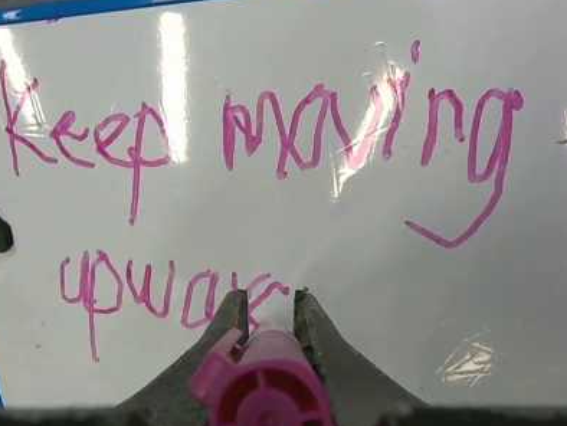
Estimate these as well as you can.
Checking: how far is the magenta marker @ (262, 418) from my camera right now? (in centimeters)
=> About 7.0 cm
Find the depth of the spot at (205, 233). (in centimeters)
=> About 21.5 cm
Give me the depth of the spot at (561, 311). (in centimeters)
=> About 17.4 cm
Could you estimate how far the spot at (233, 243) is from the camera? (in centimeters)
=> About 21.2 cm
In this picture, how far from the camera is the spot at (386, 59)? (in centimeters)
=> About 17.3 cm
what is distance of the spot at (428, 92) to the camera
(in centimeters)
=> About 17.2 cm
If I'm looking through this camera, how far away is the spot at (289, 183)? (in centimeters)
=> About 19.6 cm
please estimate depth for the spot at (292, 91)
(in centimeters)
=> About 18.7 cm
